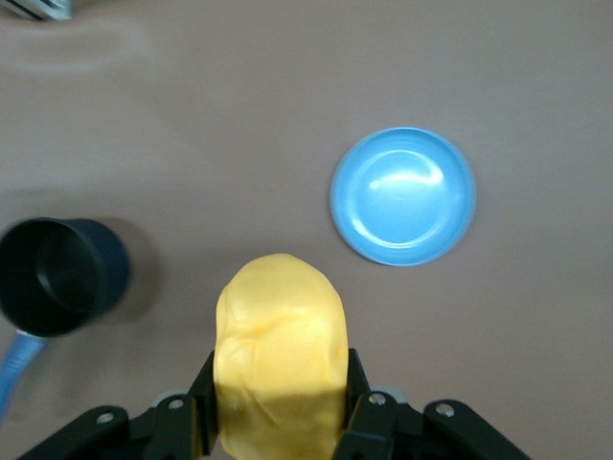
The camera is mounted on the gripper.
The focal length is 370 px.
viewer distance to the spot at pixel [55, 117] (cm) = 58.2
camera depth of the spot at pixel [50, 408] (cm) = 62.2
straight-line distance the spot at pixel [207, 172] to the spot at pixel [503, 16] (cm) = 48.8
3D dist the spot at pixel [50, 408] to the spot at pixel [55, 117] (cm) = 48.4
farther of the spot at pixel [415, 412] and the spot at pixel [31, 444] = spot at pixel [31, 444]
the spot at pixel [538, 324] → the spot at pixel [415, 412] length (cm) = 54.5
